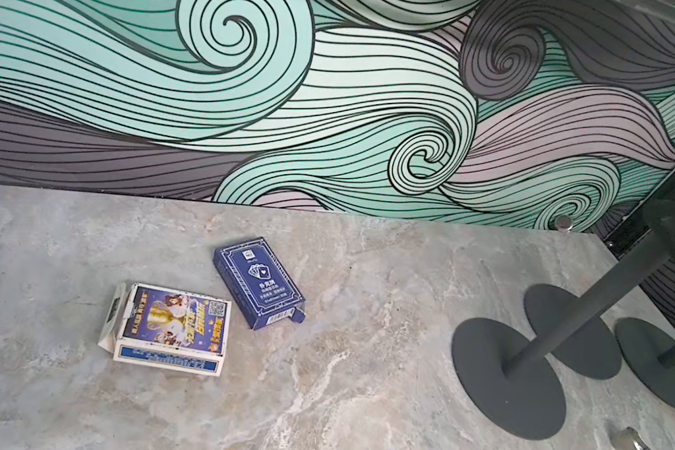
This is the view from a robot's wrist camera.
- I'd like the real length of the blue box, please. A rough figure will do.
- 9 cm
- How wide is the blue box, so I know how far to open the claw? A rough figure will do.
- 6 cm
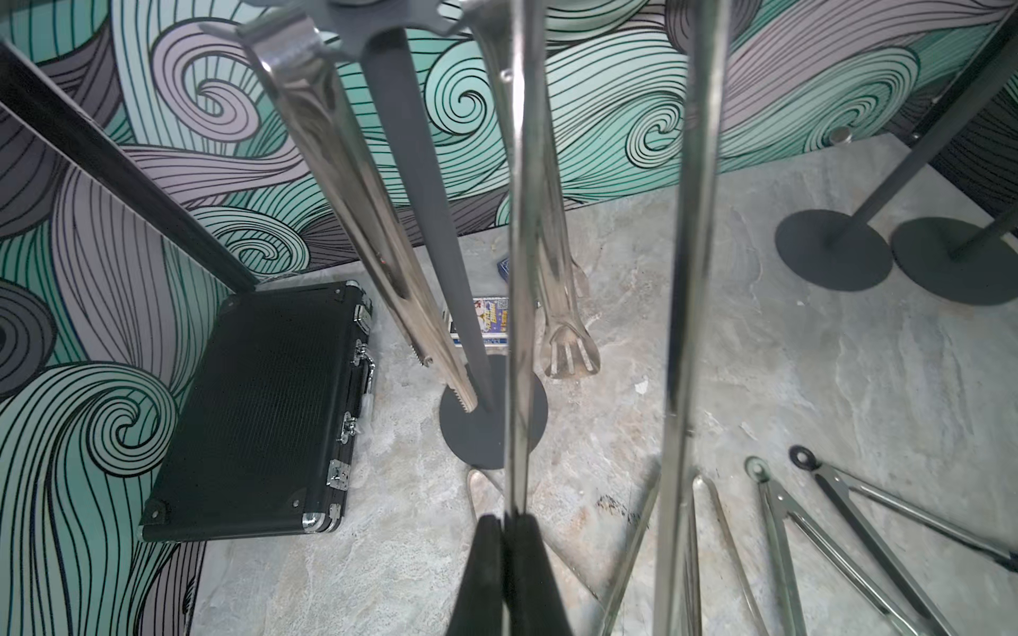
- How wide is the black case, so I know how far to open the claw? A rough figure will do.
- 23 cm
